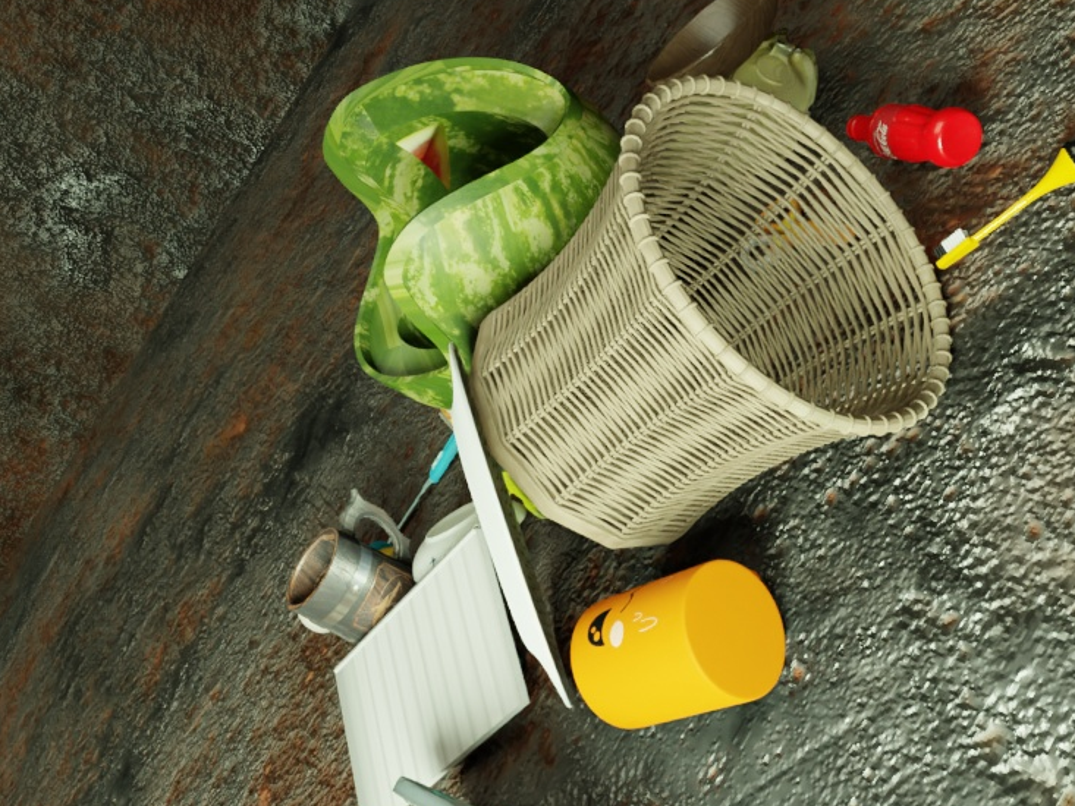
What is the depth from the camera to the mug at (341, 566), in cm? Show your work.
Opposite edges: (393, 520), (310, 629)
Actual size parallel to the image plane ~ 11.3 cm
Apparent size = sqrt((393 - 310)**2 + (629 - 520)**2) = 137 px
Focal length ~ 1350 px
Depth = focal length * actual size / apparent size = 1350 * 11.3 / 137 = 111.4 cm
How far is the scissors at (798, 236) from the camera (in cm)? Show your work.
Opposite edges: (739, 256), (857, 231)
Actual size parallel to the image plane ~ 8.4 cm
Apparent size = sqrt((857 - 739)**2 + (256 - 231)**2) = 121 px
Depth = focal length * actual size / apparent size = 1350 * 8.4 / 121 = 93.7 cm
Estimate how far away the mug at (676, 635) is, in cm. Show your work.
Opposite edges: (574, 683), (780, 614)
Actual size parallel to the image plane ~ 12.4 cm
Apparent size = sqrt((780 - 574)**2 + (683 - 614)**2) = 217 px
Depth = focal length * actual size / apparent size = 1350 * 12.4 / 217 = 77.1 cm
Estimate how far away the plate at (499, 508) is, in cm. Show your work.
Opposite edges: (449, 347), (568, 705)
Actual size parallel to the image plane ~ 24.1 cm
Apparent size = sqrt((568 - 449)**2 + (705 - 347)**2) = 377 px
Depth = focal length * actual size / apparent size = 1350 * 24.1 / 377 = 86.3 cm
